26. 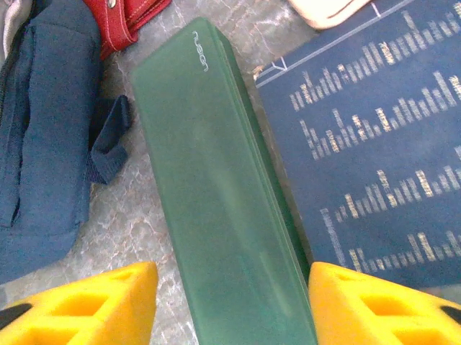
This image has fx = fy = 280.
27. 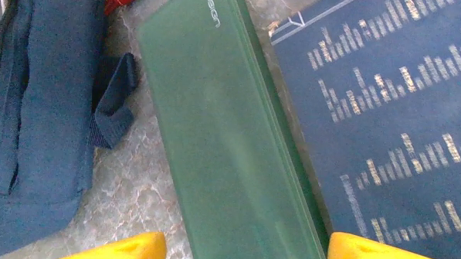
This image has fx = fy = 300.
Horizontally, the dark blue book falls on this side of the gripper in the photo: right
